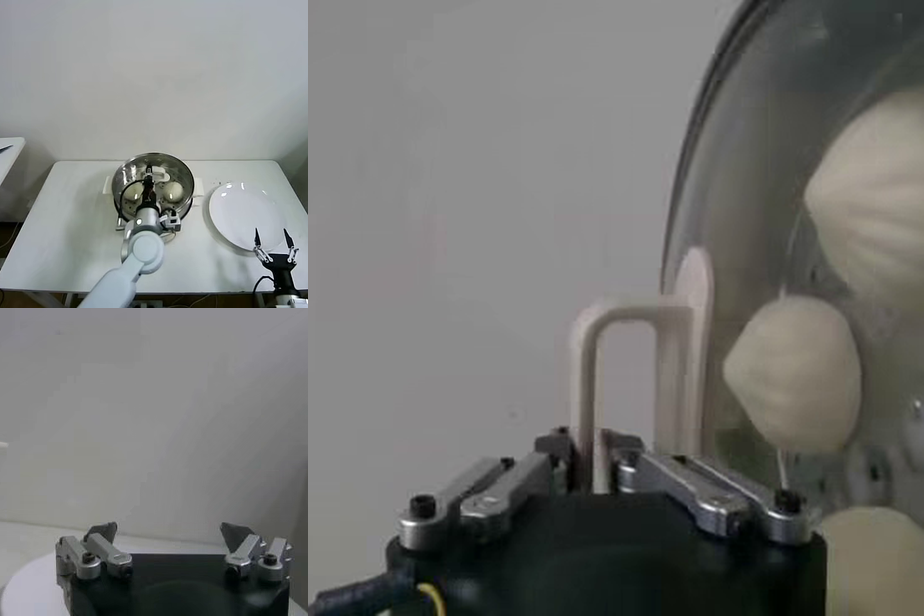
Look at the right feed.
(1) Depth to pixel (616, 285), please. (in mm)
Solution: around 510 mm
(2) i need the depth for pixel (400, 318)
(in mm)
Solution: around 482 mm
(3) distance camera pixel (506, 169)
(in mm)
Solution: around 481 mm
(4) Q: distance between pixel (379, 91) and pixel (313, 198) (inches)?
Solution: around 4.3 in
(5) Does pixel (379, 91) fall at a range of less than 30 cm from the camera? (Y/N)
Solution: N
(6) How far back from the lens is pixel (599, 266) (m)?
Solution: around 0.505 m
